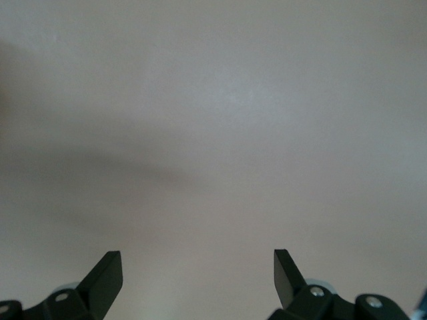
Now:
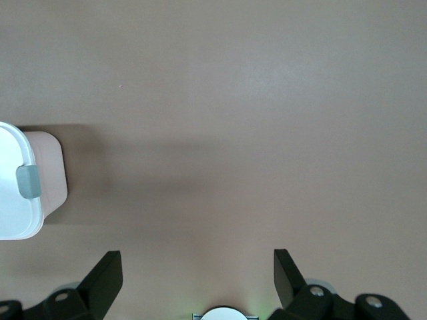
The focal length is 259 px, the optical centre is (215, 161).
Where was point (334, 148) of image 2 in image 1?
[286, 195]
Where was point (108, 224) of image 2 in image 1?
out of view
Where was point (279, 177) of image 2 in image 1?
[219, 210]
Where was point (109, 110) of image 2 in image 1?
[27, 62]
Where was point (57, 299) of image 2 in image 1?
on the gripper
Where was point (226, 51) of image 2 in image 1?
[203, 46]
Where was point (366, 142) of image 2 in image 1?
[320, 199]
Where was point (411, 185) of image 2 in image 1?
[348, 254]
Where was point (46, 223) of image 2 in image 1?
out of view
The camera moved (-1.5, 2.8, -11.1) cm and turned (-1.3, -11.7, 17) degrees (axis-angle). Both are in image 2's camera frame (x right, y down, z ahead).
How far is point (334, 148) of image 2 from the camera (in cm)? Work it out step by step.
Match in image 1: (286, 195)
Lens distortion: small
With the camera's turn undone = (286, 195) rotated by (1.3, 11.7, -17) degrees = (353, 159)
Parallax in x = 353 − 334 = 19 px
Pixels from centre = 353 − 215 = 138 px
Depth = (focal length × move right − pixels from centre × move ahead) / parallax = (259 × (-1.5) − 138 × (-11.1)) / 19 = (-388.5 − (-1531.8)) / 19 = 1143.3 / 19 = 60.2 cm
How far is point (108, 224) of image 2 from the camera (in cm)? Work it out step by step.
Match in image 1: out of view, so can't triangulate
Depth ≈ 68.3 cm
